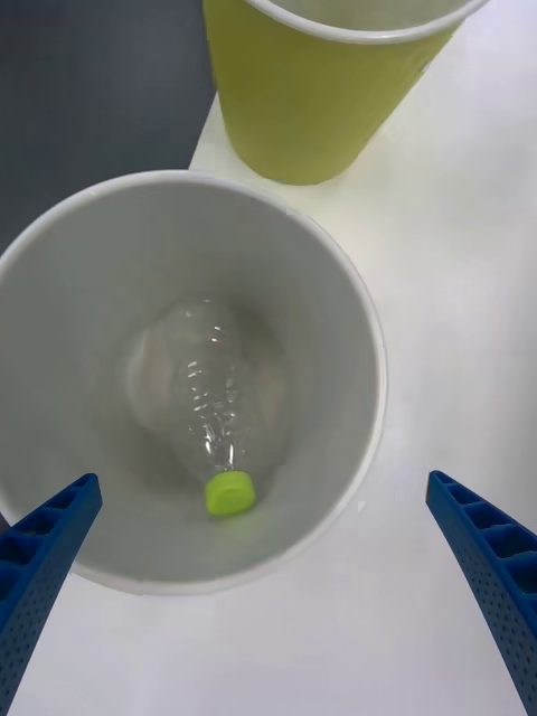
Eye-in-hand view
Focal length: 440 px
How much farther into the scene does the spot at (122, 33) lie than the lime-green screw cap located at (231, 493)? Approximately 6.6 inches
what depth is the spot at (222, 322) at Approximately 16.8 inches
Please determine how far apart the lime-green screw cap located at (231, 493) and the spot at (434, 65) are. Approximately 19.8 inches
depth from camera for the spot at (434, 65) Approximately 19.0 inches
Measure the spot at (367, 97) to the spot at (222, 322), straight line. Approximately 8.7 inches
